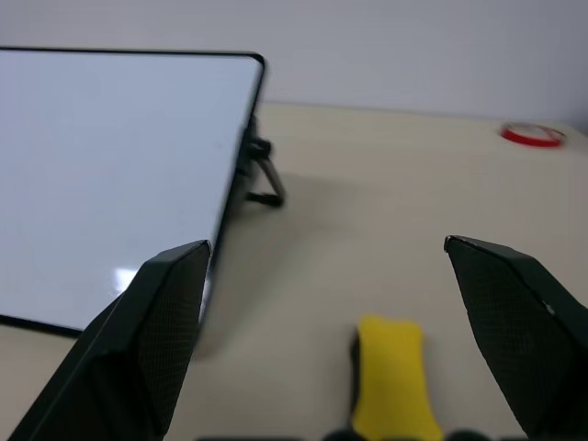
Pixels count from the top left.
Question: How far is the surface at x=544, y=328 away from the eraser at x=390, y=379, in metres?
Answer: Somewhere around 0.129 metres.

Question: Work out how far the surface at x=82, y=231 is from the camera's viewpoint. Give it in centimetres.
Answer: The surface at x=82, y=231 sits about 22.6 centimetres away.

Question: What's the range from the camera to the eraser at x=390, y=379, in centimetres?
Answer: It's 17.9 centimetres away.

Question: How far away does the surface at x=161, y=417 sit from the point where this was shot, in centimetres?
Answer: Approximately 6.9 centimetres.

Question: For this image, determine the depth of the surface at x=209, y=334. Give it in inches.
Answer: Looks like 8.5 inches.

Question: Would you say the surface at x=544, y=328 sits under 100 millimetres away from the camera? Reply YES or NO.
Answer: YES

